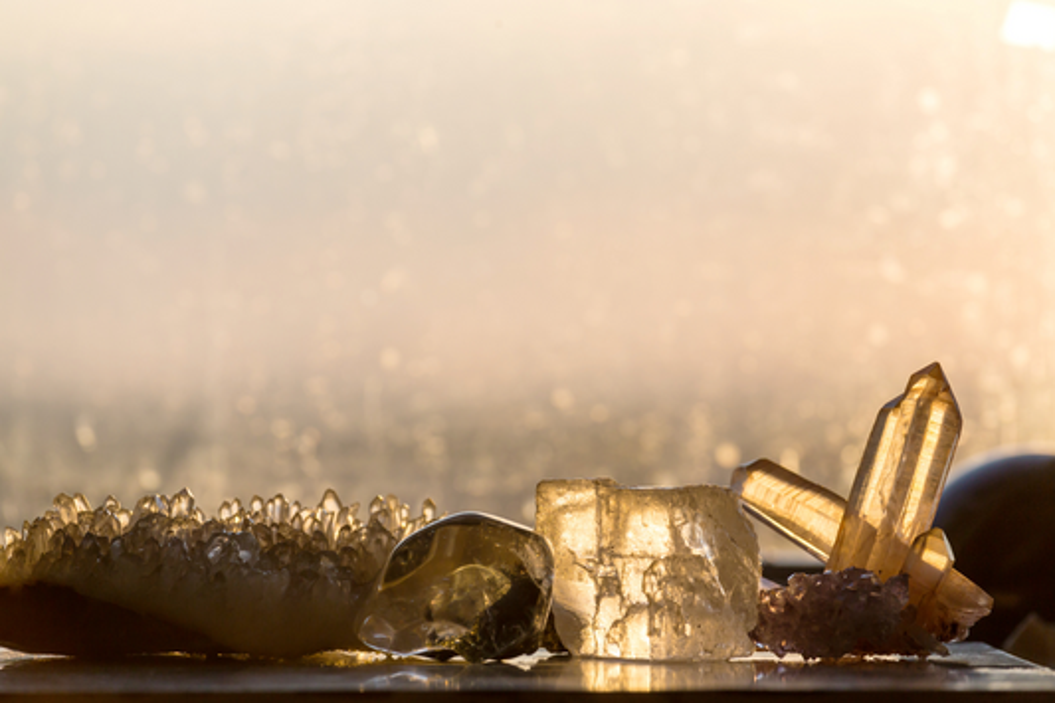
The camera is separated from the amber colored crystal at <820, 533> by 14 inches.
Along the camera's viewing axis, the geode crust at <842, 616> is 13 inches out.
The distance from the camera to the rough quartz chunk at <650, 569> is 13 inches.
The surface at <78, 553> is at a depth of 13 inches.
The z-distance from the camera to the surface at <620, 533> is 13 inches.
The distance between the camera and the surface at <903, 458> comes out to 14 inches.
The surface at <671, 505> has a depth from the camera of 13 inches.
